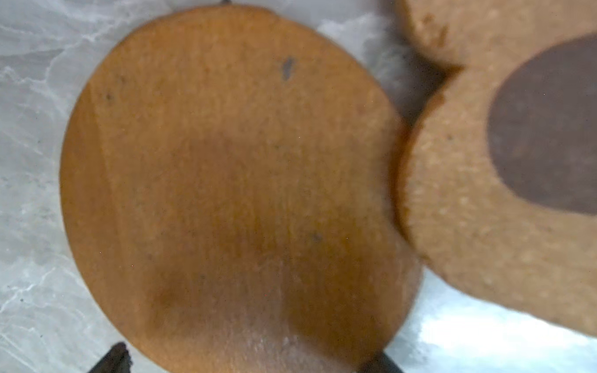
1. What's the distance from my viewpoint to the brown disc at x=225, y=190?
a) 79 mm b) 43 mm c) 24 mm
a) 79 mm
2. What's the range from the camera to the spot at x=266, y=243?
a) 18 mm b) 176 mm c) 82 mm d) 38 mm
c) 82 mm
3. Let me know the depth of the spot at x=29, y=126.
a) 164 mm b) 90 mm c) 49 mm
b) 90 mm
4. How far back from the lens is the spot at x=141, y=10?
a) 42 mm b) 79 mm
b) 79 mm
5. Tell me the distance from the viewpoint to the spot at x=217, y=276.
a) 85 mm b) 273 mm c) 185 mm d) 125 mm
a) 85 mm
6. What is the depth value of the spot at x=116, y=122?
a) 36 mm b) 53 mm c) 110 mm d) 76 mm
d) 76 mm
7. How far away from the viewer does the spot at x=410, y=33 sit?
a) 108 mm b) 71 mm
b) 71 mm
